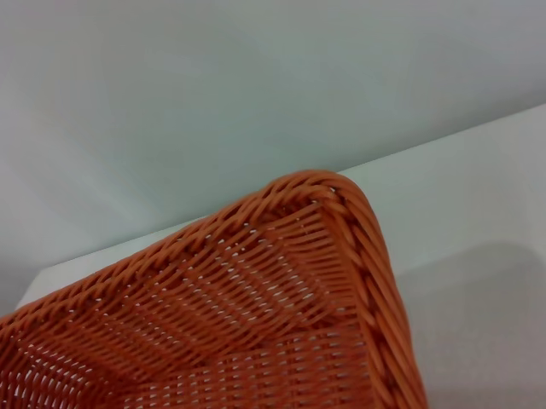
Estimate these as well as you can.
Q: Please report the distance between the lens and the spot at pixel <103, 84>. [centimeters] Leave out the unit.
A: 49.2
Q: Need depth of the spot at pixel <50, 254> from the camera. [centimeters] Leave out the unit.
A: 76.8
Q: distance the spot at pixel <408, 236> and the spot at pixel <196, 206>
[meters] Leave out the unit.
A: 0.299
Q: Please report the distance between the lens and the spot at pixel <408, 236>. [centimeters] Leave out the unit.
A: 40.2
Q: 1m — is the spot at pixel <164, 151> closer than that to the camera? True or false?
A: true
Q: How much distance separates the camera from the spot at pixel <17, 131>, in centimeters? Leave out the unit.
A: 56.3
